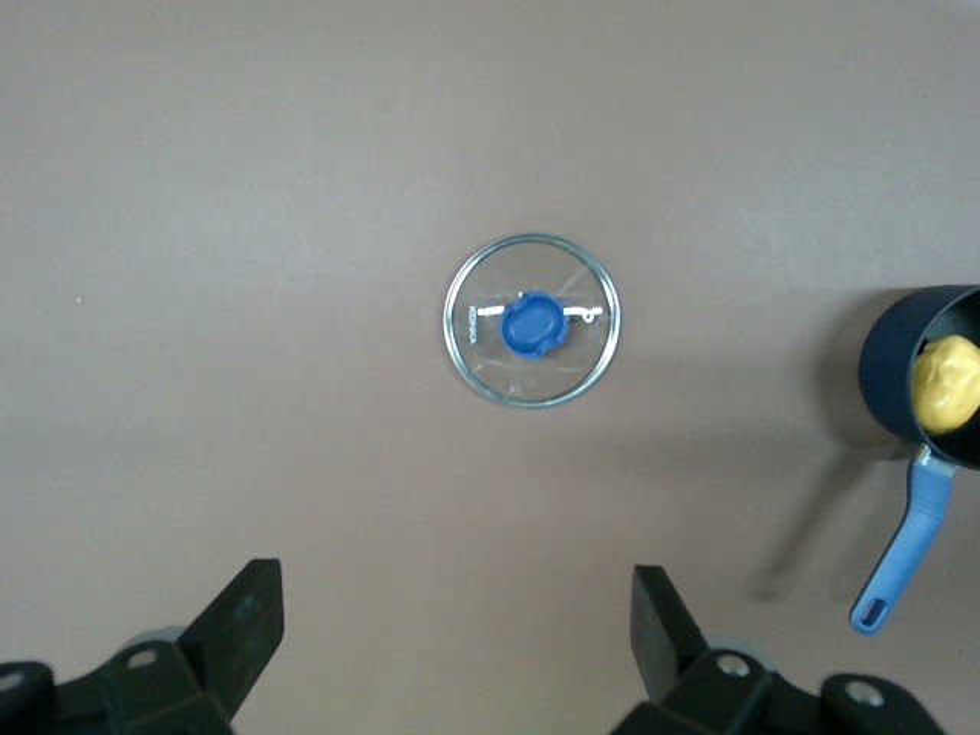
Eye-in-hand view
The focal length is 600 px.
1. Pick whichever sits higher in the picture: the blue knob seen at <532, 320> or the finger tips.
The blue knob seen at <532, 320> is higher in the picture.
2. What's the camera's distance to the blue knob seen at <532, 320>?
Looks like 54.0 cm.
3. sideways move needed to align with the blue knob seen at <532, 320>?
My estimate is 4.3 cm right.
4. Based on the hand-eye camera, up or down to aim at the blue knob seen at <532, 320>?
Shift up, then it points at the blue knob seen at <532, 320>.
